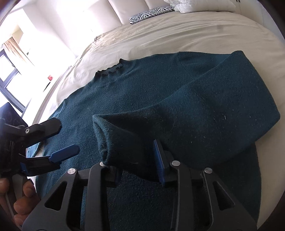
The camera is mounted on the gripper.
The dark teal sweater @ x=133, y=92 further away than the beige bedsheet @ x=178, y=35? (Y/N) -> N
does pixel x=78, y=32 sit closer to the lens than pixel x=50, y=69 does
(Y/N) -> Y
Tell me the distance between the beige bedsheet @ x=178, y=35 and the dark teal sweater @ x=133, y=92. No need to be exact. -> approx. 286 millimeters
How far off is pixel x=197, y=138 from whoever took this picture? No need to be exact. -> approx. 109 millimeters
How far does the camera sit from pixel x=163, y=131? No need to be exact. -> approx. 128 millimeters
What's the camera depth reading for pixel x=167, y=137? No need to be exact. -> approx. 123 millimeters
I want to know how far pixel x=197, y=138 is from pixel x=163, y=131. No need to be exact. -> approx. 42 millimeters
Please tell me the depth of pixel x=160, y=125 as seen from the camera. No need to be exact. -> approx. 133 millimeters
